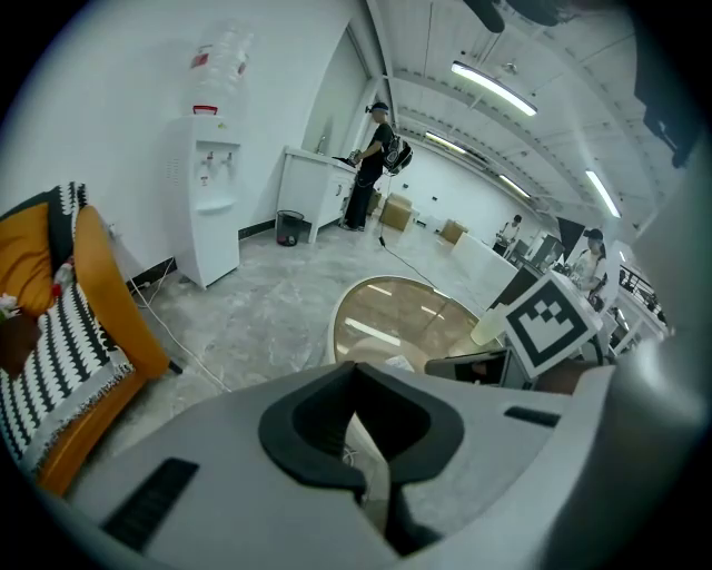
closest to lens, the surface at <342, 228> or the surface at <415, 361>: the surface at <415, 361>
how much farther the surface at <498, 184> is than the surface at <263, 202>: 2.66 metres
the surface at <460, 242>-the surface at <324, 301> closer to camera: the surface at <324, 301>
